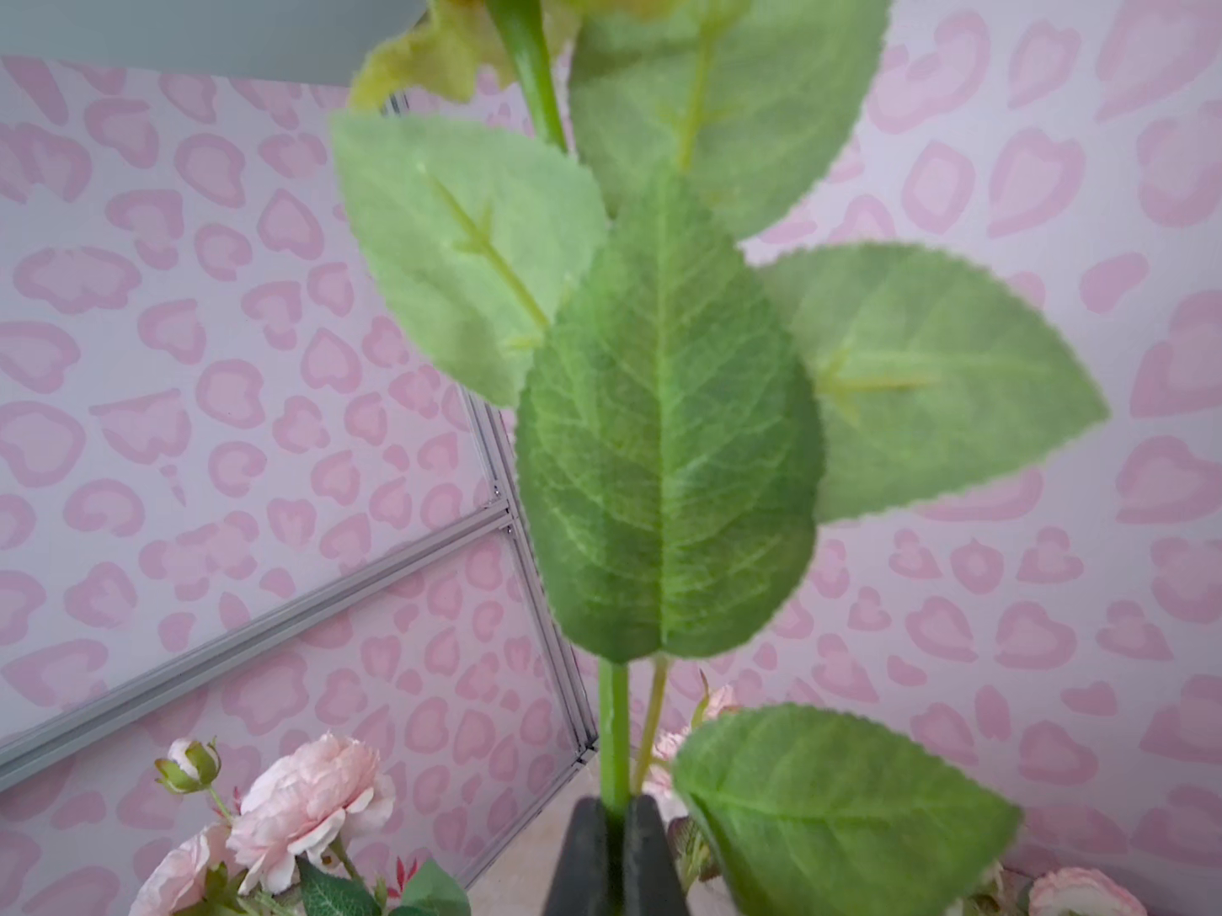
To grasp the pale pink flower at x=320, y=797, the gripper must open about 1.9 inches.
The thick green stem at x=527, y=39 lies at a distance from the pale pink flower at x=320, y=797 of about 12.1 inches.
